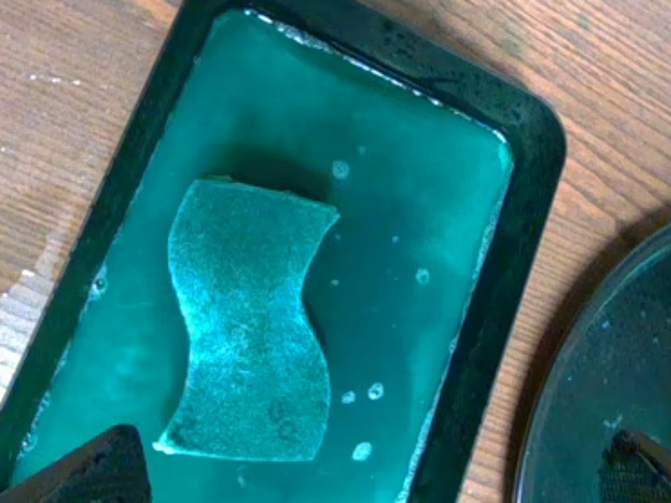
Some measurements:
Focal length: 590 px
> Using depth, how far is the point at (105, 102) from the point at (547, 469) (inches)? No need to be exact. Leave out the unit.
11
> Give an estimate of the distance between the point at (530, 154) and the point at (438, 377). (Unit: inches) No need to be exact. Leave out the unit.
5
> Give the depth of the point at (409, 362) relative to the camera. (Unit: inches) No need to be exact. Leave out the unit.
12
